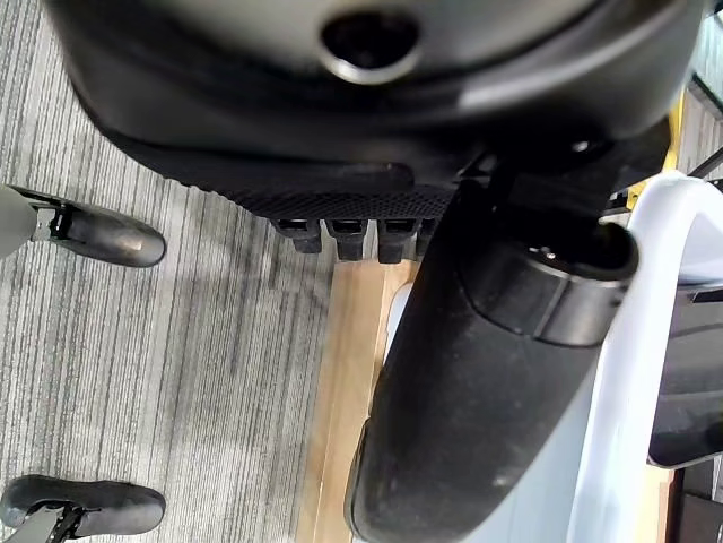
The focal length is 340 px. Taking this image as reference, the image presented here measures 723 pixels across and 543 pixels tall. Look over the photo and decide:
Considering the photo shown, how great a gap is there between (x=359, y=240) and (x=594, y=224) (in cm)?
12.1

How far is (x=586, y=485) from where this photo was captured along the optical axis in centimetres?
19.5

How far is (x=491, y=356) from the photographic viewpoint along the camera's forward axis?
0.222 ft

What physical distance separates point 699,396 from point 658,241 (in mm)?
215

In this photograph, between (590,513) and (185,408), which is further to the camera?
(185,408)

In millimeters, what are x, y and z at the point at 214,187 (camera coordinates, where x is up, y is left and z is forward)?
(20, 33, 69)

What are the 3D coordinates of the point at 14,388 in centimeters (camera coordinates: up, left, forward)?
(-13.1, 47.4, 43.9)

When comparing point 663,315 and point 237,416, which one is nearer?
point 663,315

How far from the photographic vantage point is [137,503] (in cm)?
48.5

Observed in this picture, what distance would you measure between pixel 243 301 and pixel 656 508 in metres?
0.568

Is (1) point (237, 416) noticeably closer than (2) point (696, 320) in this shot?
No

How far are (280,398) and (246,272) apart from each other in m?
0.221

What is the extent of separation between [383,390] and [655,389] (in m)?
0.183

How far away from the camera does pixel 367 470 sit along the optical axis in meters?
0.093

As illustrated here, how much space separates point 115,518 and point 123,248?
0.370m

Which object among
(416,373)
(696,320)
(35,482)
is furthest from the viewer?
(35,482)

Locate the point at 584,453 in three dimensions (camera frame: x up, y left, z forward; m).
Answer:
(-0.096, -0.120, 0.199)

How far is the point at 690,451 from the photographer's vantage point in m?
0.287

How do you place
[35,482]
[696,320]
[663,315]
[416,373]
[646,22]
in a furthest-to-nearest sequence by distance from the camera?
1. [35,482]
2. [696,320]
3. [663,315]
4. [416,373]
5. [646,22]

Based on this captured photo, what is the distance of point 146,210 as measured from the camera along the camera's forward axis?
0.487 metres

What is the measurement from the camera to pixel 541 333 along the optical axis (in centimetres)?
6.4

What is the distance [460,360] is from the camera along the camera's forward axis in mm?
69

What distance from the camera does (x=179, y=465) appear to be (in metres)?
0.524
